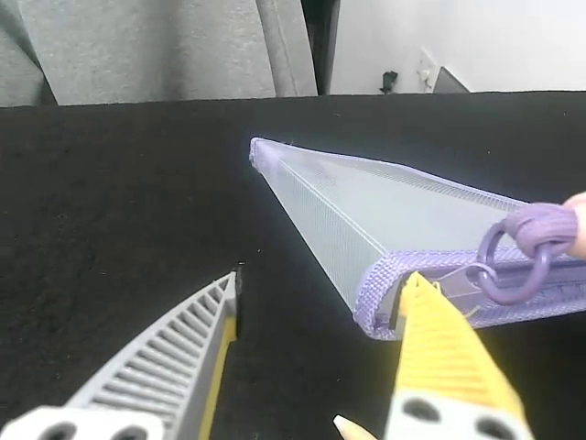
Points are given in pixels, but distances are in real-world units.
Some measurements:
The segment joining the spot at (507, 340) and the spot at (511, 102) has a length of 30.6 centimeters.
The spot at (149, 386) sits 8.2 centimeters from the camera.
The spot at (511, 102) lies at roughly 44.6 centimeters from the camera.
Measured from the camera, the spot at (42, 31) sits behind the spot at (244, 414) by 26.7 centimeters.
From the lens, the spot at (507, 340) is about 23.7 centimeters away.
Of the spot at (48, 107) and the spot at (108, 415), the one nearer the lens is the spot at (108, 415).
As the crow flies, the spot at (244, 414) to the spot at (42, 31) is 47.9 centimeters.
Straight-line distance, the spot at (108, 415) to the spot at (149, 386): 1.2 centimeters.
